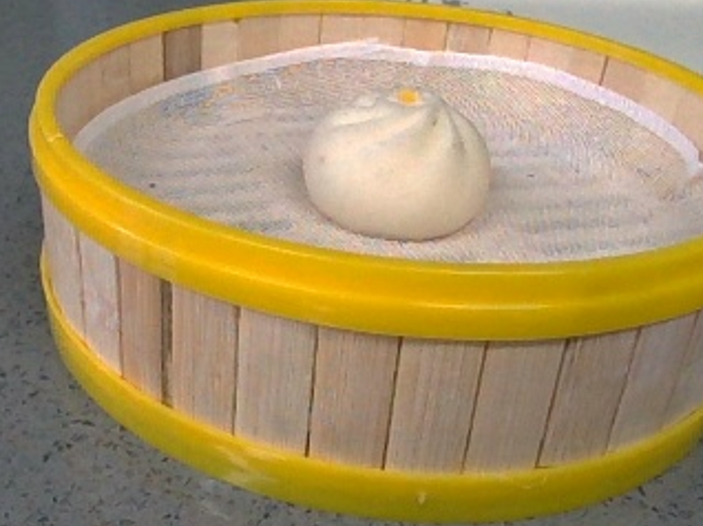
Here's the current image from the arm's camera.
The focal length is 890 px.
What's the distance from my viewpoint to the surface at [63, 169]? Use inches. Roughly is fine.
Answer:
8 inches.
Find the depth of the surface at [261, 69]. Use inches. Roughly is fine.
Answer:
14 inches.
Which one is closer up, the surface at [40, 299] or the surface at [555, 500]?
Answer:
The surface at [555, 500].
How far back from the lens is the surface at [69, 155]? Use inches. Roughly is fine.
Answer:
8 inches.
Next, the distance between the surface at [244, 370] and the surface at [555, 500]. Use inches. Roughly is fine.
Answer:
3 inches.
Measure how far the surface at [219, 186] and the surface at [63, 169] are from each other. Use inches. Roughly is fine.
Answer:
3 inches.
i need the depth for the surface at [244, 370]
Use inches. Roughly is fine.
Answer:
8 inches.
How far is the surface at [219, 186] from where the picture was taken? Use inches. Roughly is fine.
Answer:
11 inches.
